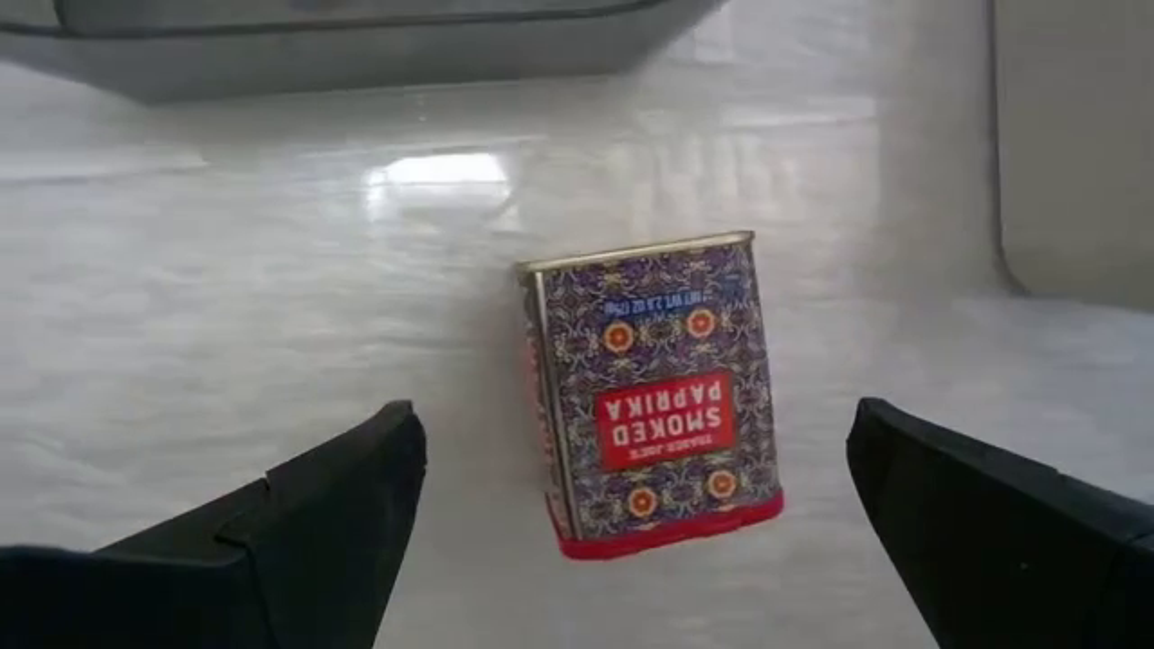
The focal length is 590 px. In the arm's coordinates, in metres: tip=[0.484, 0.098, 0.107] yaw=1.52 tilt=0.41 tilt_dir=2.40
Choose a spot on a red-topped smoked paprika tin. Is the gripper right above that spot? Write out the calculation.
Red-topped smoked paprika tin: pixel (659, 393)
Spot straight below the gripper: (576, 398)
Gap right in the picture: about 0.023 m
Gap up in the picture: about 0.000 m
Picture right, in the arm's axes = (cos(yaw), sin(yaw)) = (cos(1.52), sin(1.52)) = (0.051, 0.999)
Picture up, in the arm's axes = (-sin(yaw), cos(yaw)) = (-0.999, 0.051)
Move = gap right * picture right + gap up * picture up = 0.023 * (0.051, 0.999) + 0.000 * (-0.999, 0.051) = (0.001, 0.023) m
Target = tip + move = (0.484, 0.098) + (0.001, 0.023) = (0.485, 0.121) m
Distance to move = sqrt(0.001^2 + 0.023^2) = 0.023 m
Lined up (within 0.02 m)? 0.023 >= 0.02, so no
